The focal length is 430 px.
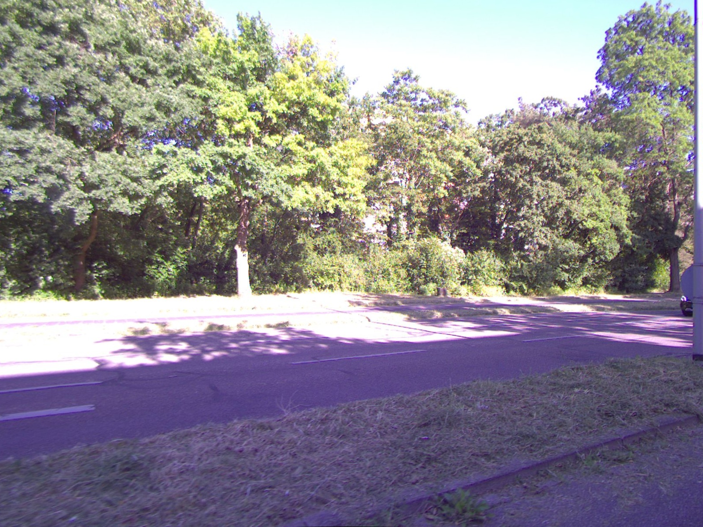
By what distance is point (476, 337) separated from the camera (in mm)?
10169

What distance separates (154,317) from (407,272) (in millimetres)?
18365

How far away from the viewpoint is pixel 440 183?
122ft

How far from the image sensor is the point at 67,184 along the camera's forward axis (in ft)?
46.2

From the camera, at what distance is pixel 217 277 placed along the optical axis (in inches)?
1048

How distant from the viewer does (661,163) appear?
116ft

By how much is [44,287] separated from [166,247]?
783 centimetres

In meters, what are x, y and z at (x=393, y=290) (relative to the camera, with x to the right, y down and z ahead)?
(2.62, 1.61, 27.13)

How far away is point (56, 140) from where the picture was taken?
1392cm

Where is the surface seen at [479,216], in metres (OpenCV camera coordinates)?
(10.73, -3.81, 36.44)

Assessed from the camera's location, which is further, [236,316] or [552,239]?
[552,239]

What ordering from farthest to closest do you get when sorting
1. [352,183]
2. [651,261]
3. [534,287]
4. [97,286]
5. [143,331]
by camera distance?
[651,261], [534,287], [97,286], [352,183], [143,331]

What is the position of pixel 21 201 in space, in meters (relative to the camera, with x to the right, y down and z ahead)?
(-13.88, -2.52, 18.16)

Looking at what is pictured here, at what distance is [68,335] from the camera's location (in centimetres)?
1047

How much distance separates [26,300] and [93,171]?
5800mm

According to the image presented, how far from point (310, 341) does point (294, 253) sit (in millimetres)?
20120

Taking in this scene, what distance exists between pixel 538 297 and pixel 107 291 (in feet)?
75.3

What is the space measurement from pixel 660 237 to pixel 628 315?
79.0ft

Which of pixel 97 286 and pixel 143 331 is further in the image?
pixel 97 286

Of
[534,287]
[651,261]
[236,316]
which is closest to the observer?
[236,316]

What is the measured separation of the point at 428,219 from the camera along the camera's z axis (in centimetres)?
3788

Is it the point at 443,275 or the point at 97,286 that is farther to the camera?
the point at 443,275

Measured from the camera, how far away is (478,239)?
36.7 metres
